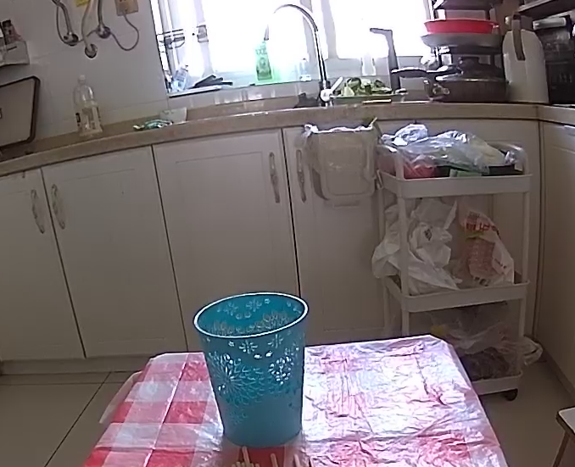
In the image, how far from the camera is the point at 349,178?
52.36 inches

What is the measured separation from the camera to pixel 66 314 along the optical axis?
161.8 cm

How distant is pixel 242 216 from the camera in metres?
1.509

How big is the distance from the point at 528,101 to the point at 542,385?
837 millimetres

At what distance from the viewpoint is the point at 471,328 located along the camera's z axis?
1.337 metres

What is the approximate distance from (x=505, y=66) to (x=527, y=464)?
3.799 feet

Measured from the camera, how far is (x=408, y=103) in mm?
1410

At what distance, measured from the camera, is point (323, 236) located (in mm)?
1501

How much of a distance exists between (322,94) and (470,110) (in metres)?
0.554

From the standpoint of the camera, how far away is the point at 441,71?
1.546m

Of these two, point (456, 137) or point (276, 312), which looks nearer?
point (276, 312)

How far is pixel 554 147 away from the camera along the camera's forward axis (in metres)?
1.296

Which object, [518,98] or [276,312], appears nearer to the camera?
[276,312]

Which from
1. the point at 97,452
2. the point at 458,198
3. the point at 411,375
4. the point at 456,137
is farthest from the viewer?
the point at 458,198

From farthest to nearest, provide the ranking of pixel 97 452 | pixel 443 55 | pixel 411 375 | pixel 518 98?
pixel 443 55
pixel 518 98
pixel 411 375
pixel 97 452

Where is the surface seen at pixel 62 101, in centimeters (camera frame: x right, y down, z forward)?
(-88.6, -57.4, 195.2)

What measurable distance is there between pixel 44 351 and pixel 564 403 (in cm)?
169.1

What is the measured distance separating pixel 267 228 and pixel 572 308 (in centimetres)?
88.8

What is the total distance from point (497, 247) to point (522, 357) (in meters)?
0.301

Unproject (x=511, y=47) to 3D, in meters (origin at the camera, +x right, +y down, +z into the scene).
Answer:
(0.708, -0.604, 1.457)

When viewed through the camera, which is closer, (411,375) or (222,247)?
(411,375)

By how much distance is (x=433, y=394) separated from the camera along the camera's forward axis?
2.218 ft

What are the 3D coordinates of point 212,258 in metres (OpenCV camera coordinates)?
(-0.223, 0.075, 1.547)
